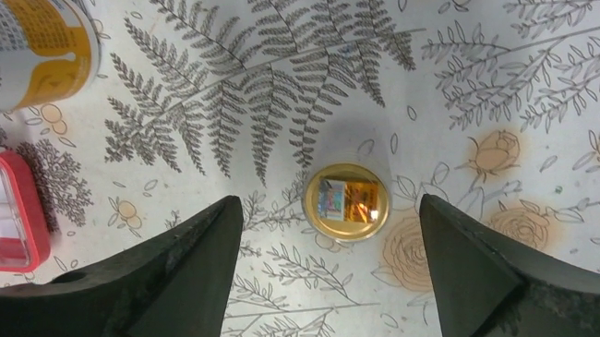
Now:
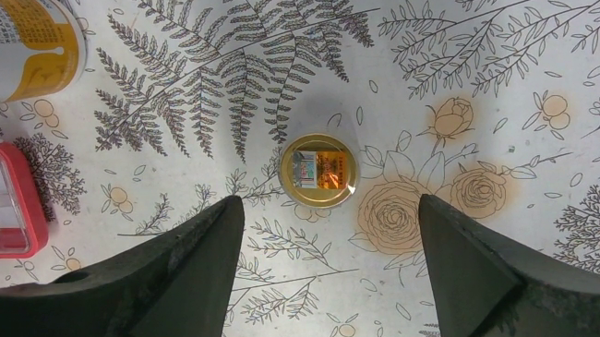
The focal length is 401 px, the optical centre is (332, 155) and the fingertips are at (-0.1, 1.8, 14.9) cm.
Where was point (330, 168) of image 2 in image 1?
[359, 200]
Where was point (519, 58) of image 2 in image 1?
[576, 92]
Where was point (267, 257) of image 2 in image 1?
[282, 284]
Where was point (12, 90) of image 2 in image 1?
[17, 100]
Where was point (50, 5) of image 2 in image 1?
[62, 5]
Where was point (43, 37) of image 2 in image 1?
[54, 42]
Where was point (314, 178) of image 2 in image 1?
[341, 210]
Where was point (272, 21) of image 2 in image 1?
[305, 36]
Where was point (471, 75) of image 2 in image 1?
[521, 107]
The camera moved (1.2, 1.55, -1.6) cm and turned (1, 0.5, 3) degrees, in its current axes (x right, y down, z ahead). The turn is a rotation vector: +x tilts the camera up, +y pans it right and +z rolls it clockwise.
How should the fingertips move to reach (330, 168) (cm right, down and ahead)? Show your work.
Same point in image 1: (359, 200)
Lens distortion: small
With the camera's turn undone = (359, 200) rotated by (-1, -0.5, -3) degrees = (358, 206)
Shift in y = 206 - 168 = 38 px
Pixels from centre = 206 - 155 = 51 px
Depth = (focal length * move down - pixels from centre * move ahead) / shift = (401 * 1.55 - 51 * (-1.6)) / 38 = (621.55 - (-81.6)) / 38 = 703.15 / 38 = 18.5 cm
Right of the camera = (x - centre x) * depth / focal length = (330 - 332) * 18.5 / 401 = -0.1 cm
Down from the camera = (y - centre y) * depth / focal length = (168 - 155) * 18.5 / 401 = 0.6 cm
From the fingertips = (right, down, depth) - fingertips = (-0.1, 0.6, 18.5) - (-0.1, 1.8, 14.9) = (0.0, -1.2, 3.6) cm
Would closing now pinch that exact spot? no
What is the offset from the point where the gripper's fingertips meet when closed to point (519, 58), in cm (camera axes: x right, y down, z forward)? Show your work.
Same point in image 1: (576, 92)
Lens distortion: small
With the camera's turn undone = (576, 92) rotated by (-1, -0.5, -3) degrees = (567, 87)
Shift in x = 567 - 519 = 48 px
Pixels from centre = 567 - 332 = 235 px
Depth = (focal length * move right - pixels from centre * move ahead) / shift = (401 * 1.2 - 235 * (-1.6)) / 48 = (481.2 - (-376)) / 48 = 857.2 / 48 = 17.9 cm
Right of the camera = (x - centre x) * depth / focal length = (519 - 332) * 17.9 / 401 = 8.3 cm
Down from the camera = (y - centre y) * depth / focal length = (58 - 155) * 17.9 / 401 = -4.3 cm
From the fingertips = (right, down, depth) - fingertips = (8.3, -4.3, 17.9) - (-0.1, 1.8, 14.9) = (8.4, -6.1, 3.0) cm
Would closing now pinch that exact spot? no
